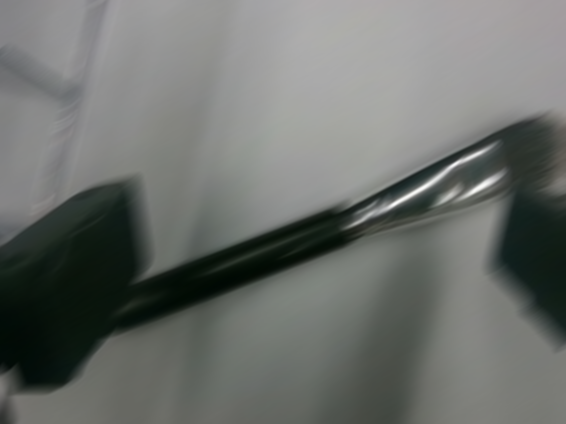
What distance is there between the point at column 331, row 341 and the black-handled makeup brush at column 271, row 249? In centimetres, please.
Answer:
approx. 3.3 cm
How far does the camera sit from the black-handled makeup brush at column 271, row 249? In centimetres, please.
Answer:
approx. 10.6 cm
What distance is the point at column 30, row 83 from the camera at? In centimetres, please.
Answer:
approx. 11.5 cm
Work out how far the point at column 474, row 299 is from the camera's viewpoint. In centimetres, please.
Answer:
approx. 11.1 cm
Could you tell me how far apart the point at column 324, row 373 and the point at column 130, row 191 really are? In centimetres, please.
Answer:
approx. 7.4 cm
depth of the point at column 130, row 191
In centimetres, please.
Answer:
approx. 8.1 cm
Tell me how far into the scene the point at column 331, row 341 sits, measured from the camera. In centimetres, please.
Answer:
approx. 11.1 cm
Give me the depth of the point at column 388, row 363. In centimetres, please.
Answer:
approx. 11.1 cm
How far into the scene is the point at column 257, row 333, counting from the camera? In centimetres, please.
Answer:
approx. 11.2 cm
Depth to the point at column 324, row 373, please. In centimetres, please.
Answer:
approx. 11.1 cm
